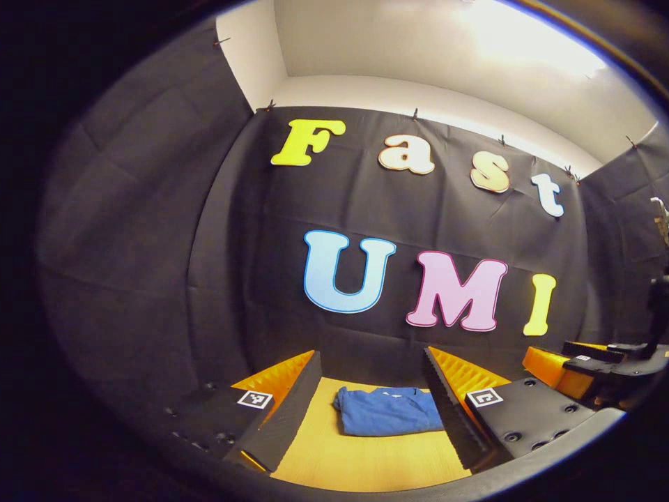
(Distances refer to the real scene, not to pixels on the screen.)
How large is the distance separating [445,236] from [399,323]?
15.07 inches

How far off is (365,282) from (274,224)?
17.04 inches

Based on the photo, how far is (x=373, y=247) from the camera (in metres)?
0.752

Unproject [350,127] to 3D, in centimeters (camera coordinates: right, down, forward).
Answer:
(4.6, -61.5, 83.6)

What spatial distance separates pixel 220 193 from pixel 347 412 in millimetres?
1006

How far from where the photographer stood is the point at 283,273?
82.0cm

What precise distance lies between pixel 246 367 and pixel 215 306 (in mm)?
349

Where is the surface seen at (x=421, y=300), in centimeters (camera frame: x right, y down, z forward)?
(29.4, 19.4, 69.7)

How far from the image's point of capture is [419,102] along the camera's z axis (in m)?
0.872

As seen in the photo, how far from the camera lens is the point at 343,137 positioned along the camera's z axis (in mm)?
835

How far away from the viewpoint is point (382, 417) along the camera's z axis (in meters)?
0.453

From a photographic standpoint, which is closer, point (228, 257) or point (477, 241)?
point (477, 241)

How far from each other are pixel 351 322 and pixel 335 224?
40.2 cm

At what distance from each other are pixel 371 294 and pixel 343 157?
606 millimetres

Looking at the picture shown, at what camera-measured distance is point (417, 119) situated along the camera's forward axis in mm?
777

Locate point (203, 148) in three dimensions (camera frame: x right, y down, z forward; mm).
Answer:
(-558, -466, 704)

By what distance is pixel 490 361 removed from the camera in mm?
604

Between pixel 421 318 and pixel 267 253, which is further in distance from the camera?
pixel 267 253

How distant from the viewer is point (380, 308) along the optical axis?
73.0cm

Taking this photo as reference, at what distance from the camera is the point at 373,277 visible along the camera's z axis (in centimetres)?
74.2

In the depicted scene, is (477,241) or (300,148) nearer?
(477,241)
